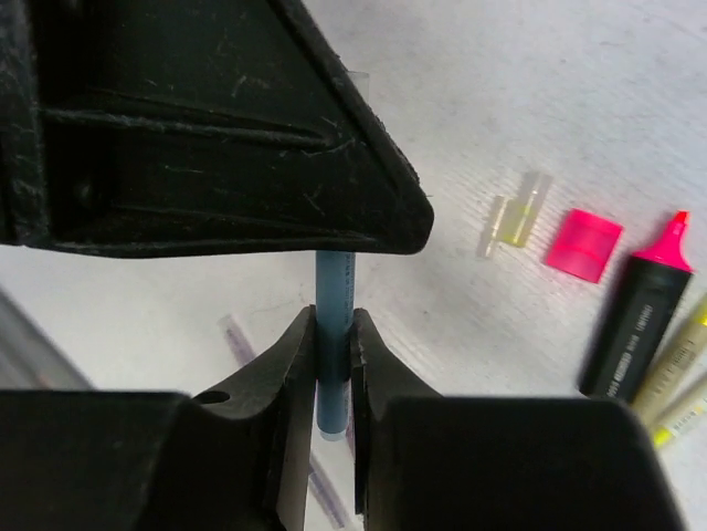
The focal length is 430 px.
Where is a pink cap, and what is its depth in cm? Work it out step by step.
Position in the image: (586, 242)
Opposite edges: (570, 274), (597, 215)
Size in the image = sqrt((597 - 570)**2 + (274 - 215)**2) = 65 px
True size ~ 3.0 cm
Distance = focal length * true size / size in the image = 430 * 3.0 / 65 = 19.8 cm
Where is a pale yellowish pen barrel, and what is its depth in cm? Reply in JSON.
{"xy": [683, 351], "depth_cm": 20.2}
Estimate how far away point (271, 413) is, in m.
0.067
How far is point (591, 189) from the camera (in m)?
0.218
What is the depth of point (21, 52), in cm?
6.1
